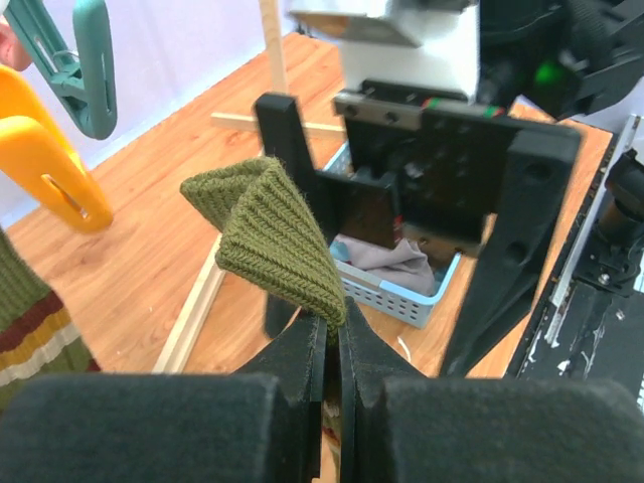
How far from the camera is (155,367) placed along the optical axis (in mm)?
489

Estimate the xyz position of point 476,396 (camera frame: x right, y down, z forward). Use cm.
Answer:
(1.2, 1.2, 3.3)

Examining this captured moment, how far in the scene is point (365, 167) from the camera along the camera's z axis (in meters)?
0.221

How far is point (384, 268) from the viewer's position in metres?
0.529

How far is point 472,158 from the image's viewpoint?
0.176 metres

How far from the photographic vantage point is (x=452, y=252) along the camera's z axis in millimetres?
233

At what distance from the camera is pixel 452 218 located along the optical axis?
0.698ft

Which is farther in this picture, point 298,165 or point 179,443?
point 298,165

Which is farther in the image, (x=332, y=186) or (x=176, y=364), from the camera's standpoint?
(x=176, y=364)

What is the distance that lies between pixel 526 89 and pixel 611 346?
0.397 metres

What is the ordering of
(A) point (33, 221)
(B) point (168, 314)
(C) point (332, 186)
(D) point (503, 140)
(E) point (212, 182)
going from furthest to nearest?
(A) point (33, 221) → (B) point (168, 314) → (C) point (332, 186) → (D) point (503, 140) → (E) point (212, 182)

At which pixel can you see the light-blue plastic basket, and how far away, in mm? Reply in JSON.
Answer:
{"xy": [386, 294], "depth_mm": 484}

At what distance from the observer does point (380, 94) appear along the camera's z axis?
0.611ft

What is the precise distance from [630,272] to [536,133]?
52.3 centimetres

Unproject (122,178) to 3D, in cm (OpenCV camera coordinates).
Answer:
(-32.8, -10.3, 72.4)

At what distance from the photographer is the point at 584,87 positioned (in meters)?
0.231

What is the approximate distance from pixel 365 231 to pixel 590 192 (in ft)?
1.852

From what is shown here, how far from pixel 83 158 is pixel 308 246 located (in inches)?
29.47
